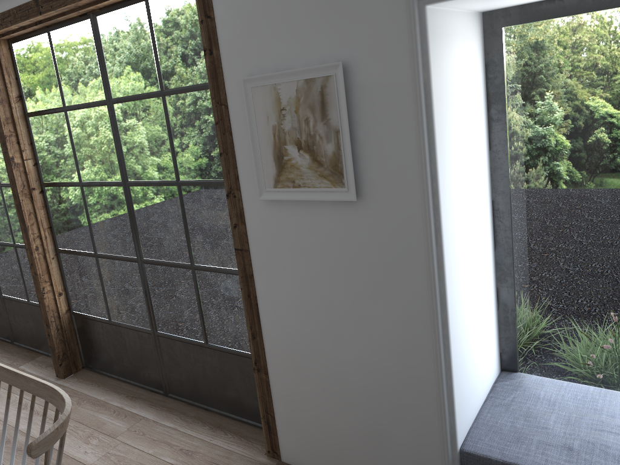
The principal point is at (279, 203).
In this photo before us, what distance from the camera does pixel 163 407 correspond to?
118 inches

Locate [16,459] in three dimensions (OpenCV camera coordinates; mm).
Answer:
(-1332, 1303, 2723)

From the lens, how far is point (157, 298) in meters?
2.94

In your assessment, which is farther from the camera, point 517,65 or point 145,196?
point 145,196

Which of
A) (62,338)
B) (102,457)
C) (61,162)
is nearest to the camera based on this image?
(102,457)

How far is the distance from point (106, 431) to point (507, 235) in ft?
7.38

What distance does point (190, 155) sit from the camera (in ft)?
8.24

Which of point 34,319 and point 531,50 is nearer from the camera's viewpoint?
point 531,50

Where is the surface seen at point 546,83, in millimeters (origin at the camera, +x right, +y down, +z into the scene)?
(985, -443, 1974)

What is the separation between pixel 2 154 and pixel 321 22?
235cm

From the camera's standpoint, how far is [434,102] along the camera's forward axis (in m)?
1.65

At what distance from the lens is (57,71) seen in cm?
296

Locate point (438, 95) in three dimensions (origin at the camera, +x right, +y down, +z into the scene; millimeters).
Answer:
(500, -341, 1680)

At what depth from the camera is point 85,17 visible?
2.70 metres

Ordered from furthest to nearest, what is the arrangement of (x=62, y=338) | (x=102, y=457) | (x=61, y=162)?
(x=62, y=338) → (x=61, y=162) → (x=102, y=457)

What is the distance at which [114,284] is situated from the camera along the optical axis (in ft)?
10.3

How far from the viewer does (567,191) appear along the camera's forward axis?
2.02m

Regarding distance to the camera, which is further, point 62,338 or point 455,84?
point 62,338

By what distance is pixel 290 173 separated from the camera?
199cm

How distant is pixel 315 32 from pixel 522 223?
113cm

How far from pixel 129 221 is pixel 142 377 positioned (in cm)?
100

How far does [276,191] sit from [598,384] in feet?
4.90

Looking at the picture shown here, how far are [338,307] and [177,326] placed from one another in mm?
1187
